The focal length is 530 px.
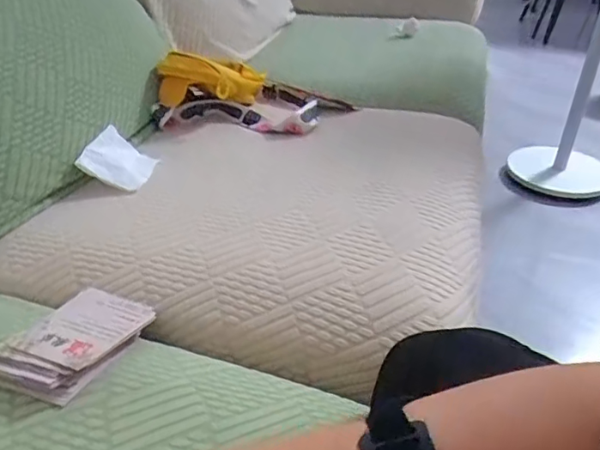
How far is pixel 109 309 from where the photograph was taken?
0.50 meters

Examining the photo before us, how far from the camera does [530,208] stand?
1.49 m

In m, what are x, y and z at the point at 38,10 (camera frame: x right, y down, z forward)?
(-0.340, -0.278, 0.692)

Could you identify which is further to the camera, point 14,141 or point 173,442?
point 14,141

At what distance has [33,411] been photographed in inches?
16.26

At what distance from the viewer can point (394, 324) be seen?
18.87 inches

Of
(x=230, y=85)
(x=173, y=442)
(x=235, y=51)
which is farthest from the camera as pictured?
(x=235, y=51)

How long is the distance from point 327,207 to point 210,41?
582mm

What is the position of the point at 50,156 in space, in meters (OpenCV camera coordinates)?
(-0.302, -0.082, 0.643)

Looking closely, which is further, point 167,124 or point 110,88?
point 167,124

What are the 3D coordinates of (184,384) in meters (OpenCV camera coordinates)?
(-0.096, 0.131, 0.440)

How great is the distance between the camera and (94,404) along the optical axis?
0.42 m

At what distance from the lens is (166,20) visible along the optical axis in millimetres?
1025

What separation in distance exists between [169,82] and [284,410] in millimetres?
589

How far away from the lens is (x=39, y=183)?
627 mm

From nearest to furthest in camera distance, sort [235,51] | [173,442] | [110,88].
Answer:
[173,442], [110,88], [235,51]

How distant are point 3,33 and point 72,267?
0.31 metres

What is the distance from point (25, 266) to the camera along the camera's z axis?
57.5 centimetres

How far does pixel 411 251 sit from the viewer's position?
0.55 m

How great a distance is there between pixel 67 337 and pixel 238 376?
0.503 ft

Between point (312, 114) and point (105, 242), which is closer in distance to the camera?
point (105, 242)

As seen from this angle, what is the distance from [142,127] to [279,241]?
0.38 m

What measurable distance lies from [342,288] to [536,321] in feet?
2.50
